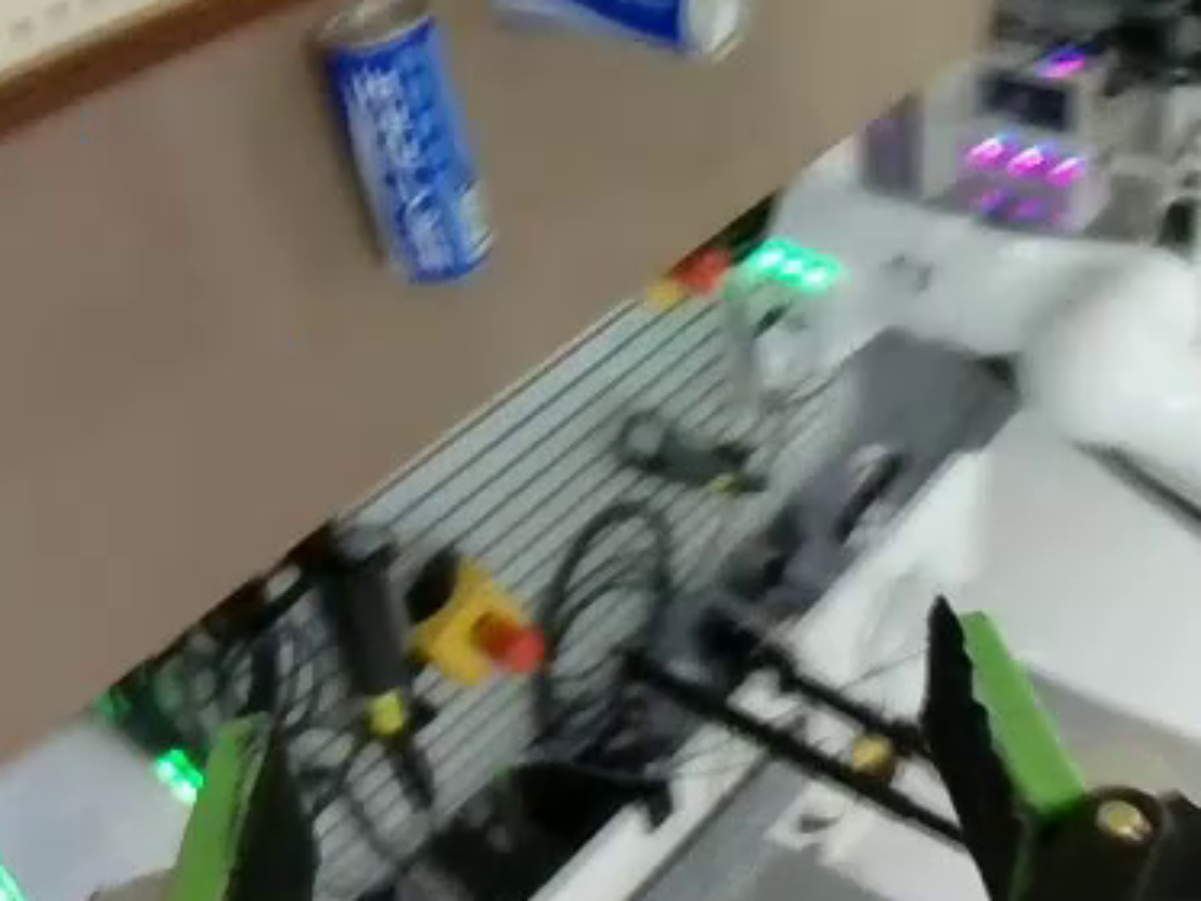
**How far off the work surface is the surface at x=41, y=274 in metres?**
0.000 m

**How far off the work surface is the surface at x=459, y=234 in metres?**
0.052 m

